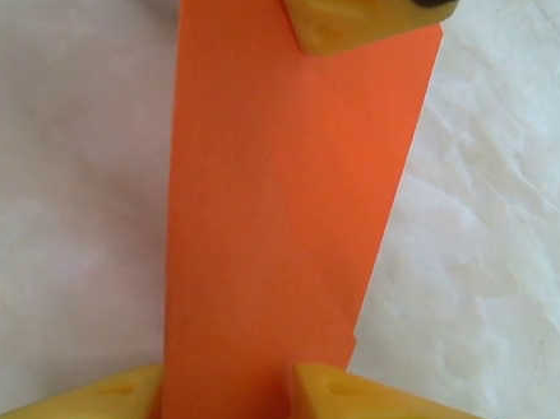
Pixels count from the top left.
- In the left-right direction, how far is the paper seen at (269, 205) from the fingers?
- Right 7 millimetres
- if the hand moves 38 millimetres straight ahead, does it still fall short of the paper seen at (269, 205)
Answer yes or no.
- No
